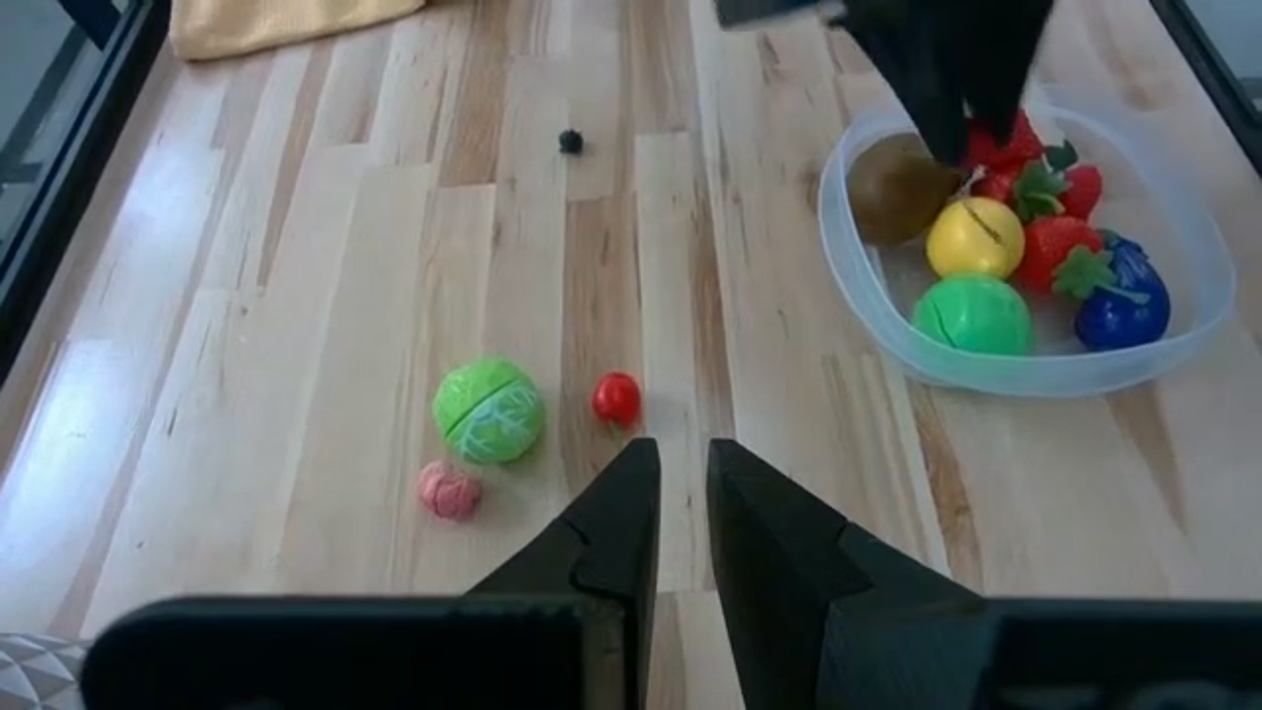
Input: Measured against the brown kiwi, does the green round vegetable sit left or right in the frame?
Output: left
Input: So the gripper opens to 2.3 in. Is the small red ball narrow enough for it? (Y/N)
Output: Y
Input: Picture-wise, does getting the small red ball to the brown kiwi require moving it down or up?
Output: up
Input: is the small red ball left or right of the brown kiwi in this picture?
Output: left
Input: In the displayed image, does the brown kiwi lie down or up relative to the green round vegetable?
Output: up
